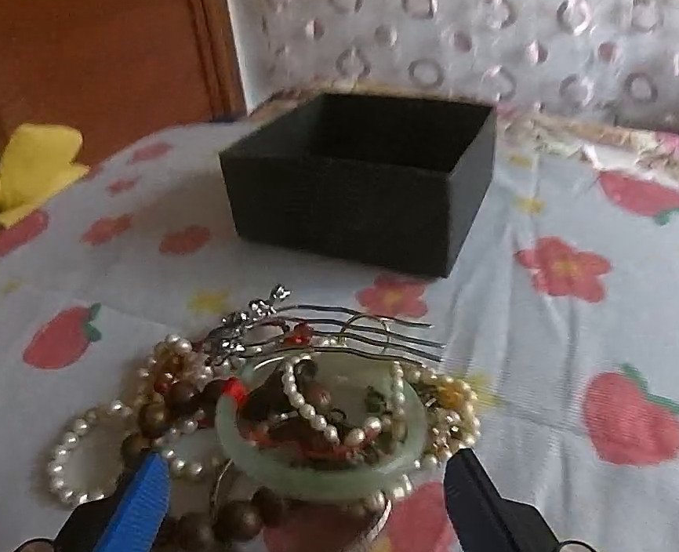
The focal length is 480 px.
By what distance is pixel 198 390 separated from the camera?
175 millimetres

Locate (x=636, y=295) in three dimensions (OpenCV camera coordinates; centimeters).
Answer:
(15.4, 0.6, 21.7)

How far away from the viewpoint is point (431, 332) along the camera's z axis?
21.0 centimetres

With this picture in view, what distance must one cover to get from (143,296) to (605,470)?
0.237 meters

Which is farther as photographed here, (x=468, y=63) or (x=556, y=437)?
(x=468, y=63)

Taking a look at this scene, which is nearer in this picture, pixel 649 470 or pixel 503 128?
pixel 649 470

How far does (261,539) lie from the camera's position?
137 millimetres

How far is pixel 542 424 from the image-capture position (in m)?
0.165

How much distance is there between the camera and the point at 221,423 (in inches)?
5.73

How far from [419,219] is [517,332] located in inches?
2.66

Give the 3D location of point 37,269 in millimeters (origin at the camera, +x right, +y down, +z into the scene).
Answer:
(-212, -10, 294)

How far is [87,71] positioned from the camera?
0.881 metres

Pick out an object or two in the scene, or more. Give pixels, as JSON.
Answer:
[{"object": "pale green jade bangle", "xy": [321, 433]}]

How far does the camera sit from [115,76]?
3.151 ft

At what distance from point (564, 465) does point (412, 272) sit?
4.79 inches

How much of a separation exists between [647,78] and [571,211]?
1.870 m

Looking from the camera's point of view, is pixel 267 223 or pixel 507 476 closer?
pixel 507 476

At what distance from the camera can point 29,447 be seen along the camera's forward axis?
170mm
